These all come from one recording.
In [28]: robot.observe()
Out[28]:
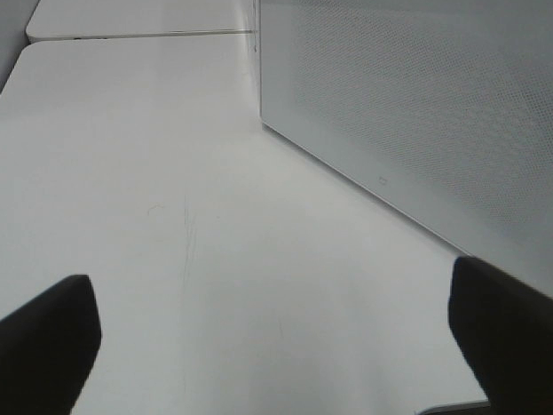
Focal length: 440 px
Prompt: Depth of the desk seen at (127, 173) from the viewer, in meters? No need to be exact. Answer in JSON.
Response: {"value_m": 0.50}

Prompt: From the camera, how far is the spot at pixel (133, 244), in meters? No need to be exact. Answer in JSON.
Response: {"value_m": 0.44}

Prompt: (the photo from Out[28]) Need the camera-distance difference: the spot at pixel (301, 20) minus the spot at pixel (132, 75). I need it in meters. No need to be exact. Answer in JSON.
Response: {"value_m": -0.22}

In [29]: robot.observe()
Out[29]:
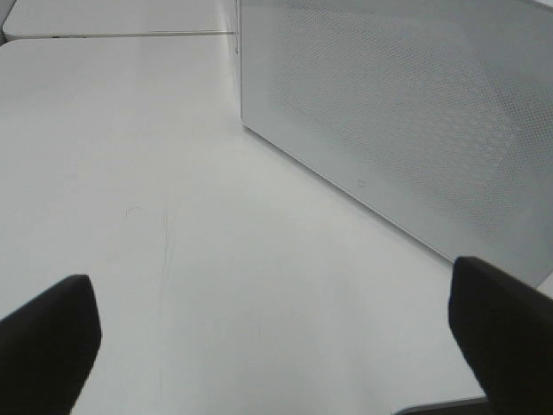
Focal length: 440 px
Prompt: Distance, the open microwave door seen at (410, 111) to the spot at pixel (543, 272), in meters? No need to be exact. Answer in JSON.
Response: {"value_m": 0.17}

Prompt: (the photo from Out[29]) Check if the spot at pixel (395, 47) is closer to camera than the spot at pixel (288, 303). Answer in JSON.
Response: {"value": true}

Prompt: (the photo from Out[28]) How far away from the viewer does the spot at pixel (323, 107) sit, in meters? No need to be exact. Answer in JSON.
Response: {"value_m": 0.45}

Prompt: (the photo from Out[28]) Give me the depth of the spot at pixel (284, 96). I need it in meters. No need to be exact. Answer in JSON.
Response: {"value_m": 0.48}

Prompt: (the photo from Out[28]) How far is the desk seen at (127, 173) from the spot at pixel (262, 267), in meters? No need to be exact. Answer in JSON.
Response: {"value_m": 0.20}

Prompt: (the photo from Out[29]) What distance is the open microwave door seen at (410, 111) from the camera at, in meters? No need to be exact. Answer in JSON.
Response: {"value_m": 0.36}

